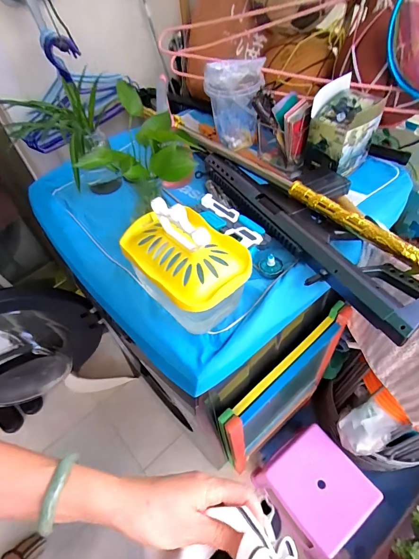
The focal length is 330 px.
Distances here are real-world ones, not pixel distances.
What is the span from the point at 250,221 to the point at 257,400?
13.63 inches

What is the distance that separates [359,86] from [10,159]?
90.8 centimetres

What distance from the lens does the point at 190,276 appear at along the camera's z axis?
0.413 m

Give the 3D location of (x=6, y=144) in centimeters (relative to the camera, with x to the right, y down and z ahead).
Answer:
(-55.3, -36.6, 88.5)

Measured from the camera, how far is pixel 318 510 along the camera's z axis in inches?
33.34

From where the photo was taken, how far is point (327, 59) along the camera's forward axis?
73.5 cm

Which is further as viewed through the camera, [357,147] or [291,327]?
[291,327]

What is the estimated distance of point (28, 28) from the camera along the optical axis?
0.661 meters

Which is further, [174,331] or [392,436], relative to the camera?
[392,436]

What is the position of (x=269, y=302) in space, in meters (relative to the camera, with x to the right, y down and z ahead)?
(0.089, 0.034, 0.479)

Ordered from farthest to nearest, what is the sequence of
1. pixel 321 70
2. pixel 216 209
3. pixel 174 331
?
pixel 321 70 → pixel 216 209 → pixel 174 331

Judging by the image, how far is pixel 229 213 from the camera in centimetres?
59.2

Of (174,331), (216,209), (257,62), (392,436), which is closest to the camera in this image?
(174,331)

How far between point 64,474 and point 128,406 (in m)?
1.034

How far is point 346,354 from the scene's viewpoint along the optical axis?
0.952 metres

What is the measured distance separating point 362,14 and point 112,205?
677 mm

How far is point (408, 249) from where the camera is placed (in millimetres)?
443

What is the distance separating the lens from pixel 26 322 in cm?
87.2

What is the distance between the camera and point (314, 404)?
43.51 inches

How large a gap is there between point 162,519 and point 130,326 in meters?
0.280

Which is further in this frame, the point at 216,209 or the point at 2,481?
the point at 216,209

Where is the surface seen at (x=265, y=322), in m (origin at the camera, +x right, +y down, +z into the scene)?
(0.082, 0.064, 0.481)

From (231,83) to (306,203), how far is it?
1.072 ft
